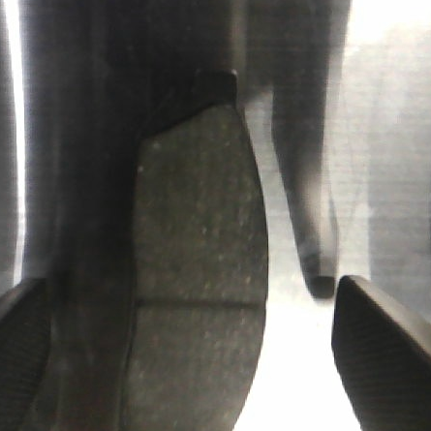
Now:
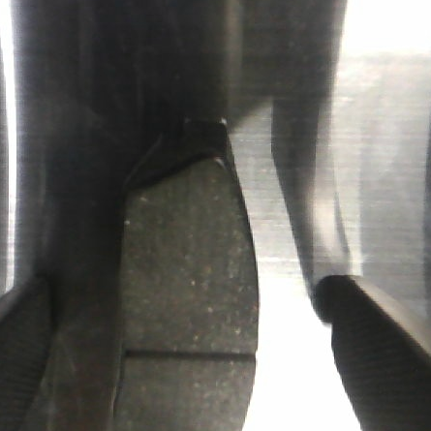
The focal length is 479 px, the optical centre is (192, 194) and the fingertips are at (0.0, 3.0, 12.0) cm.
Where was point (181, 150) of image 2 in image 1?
[192, 99]
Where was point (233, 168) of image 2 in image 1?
[243, 119]
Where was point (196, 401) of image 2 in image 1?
[207, 351]
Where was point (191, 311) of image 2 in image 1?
[202, 258]
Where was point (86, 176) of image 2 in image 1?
[98, 129]
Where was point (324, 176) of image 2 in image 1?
[333, 128]
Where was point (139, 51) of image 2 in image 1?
[152, 3]
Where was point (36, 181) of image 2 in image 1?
[47, 134]
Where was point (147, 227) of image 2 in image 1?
[160, 173]
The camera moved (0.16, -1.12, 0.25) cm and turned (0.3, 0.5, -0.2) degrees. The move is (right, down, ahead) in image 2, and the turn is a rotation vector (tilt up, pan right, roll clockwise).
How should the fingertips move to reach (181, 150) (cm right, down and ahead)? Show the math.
In image 1: (192, 99)
Lens distortion: small
Without the rotation = (192, 99) rotated by (-0.3, -0.5, 0.2) degrees = (188, 102)
Parallax in y = 102 − 150 = -48 px
Pixels from centre = 102 − 194 = -92 px
Depth = (focal length × move down − pixels from centre × move ahead) ÷ parallax = (479 × (-1.12) − (-92) × 0.25) ÷ (-48) = (-536.48 − (-23)) ÷ (-48) = -513.48 ÷ (-48) = 10.7 cm
Right of the camera = (x − centre x) × depth ÷ focal length = (181 − 192) × 10.7 ÷ 479 = -0.2 cm
Down from the camera = (y − centre y) × depth ÷ focal length = (150 − 194) × 10.7 ÷ 479 = -1.0 cm
From the fingertips = (right, down, depth) − fingertips = (-0.2, -1.0, 10.7) − (0.0, 3.0, 12.0) = (-0.2, -4.0, -1.3) cm
Between the fingers? no
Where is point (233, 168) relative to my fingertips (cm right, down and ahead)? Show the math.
In image 1: (243, 119)
Lens distortion: small
Without the rotation = (243, 119) rotated by (-0.3, -0.5, 0.2) degrees = (239, 122)
Parallax in y = 122 − 168 = -46 px
Pixels from centre = 122 − 194 = -72 px
Depth = (focal length × move down − pixels from centre × move ahead) ÷ parallax = (479 × (-1.12) − (-72) × 0.25) ÷ (-46) = (-536.48 − (-18)) ÷ (-46) = -518.48 ÷ (-46) = 11.3 cm
Right of the camera = (x − centre x) × depth ÷ focal length = (233 − 192) × 11.3 ÷ 479 = 1.0 cm
Down from the camera = (y − centre y) × depth ÷ focal length = (168 − 194) × 11.3 ÷ 479 = -0.6 cm
From the fingertips = (right, down, depth) − fingertips = (1.0, -0.6, 11.3) − (0.0, 3.0, 12.0) = (1.0, -3.6, -0.7) cm
Between the fingers? no
